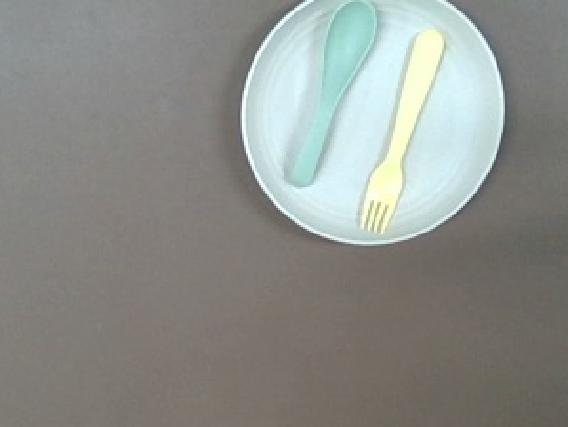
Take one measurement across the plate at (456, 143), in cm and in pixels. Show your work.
True size ~ 20.1 cm
Opposite edges: (243, 113), (504, 113)
Apparent size = 504 - 243 = 261 px
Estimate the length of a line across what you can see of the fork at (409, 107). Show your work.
True size ~ 16.3 cm
Opposite edges: (370, 232), (435, 30)
Apparent size = sqrt((435 - 370)**2 + (232 - 30)**2) = 212 px
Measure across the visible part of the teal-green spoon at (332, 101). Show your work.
True size ~ 14.0 cm
Opposite edges: (311, 182), (359, 1)
Apparent size = sqrt((359 - 311)**2 + (182 - 1)**2) = 187 px
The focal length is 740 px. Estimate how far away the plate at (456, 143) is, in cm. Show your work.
Depth = focal length * true size / apparent size = 740 * 20.1 / 261 = 57.0 cm
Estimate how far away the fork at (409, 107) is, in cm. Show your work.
Depth = focal length * true size / apparent size = 740 * 16.3 / 212 = 56.9 cm
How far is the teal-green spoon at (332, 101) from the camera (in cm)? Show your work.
Depth = focal length * true size / apparent size = 740 * 14.0 / 187 = 55.4 cm
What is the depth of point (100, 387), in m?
0.636
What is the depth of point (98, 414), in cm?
64.2
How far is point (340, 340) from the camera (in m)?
0.622
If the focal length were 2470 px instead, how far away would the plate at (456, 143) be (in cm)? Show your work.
Depth = focal length * true size / apparent size = 2470 * 20.1 / 261 = 190.2 cm
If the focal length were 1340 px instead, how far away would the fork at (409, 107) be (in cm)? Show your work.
Depth = focal length * true size / apparent size = 1340 * 16.3 / 212 = 103.0 cm
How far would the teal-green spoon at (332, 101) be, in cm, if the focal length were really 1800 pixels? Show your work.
Depth = focal length * true size / apparent size = 1800 * 14.0 / 187 = 134.8 cm
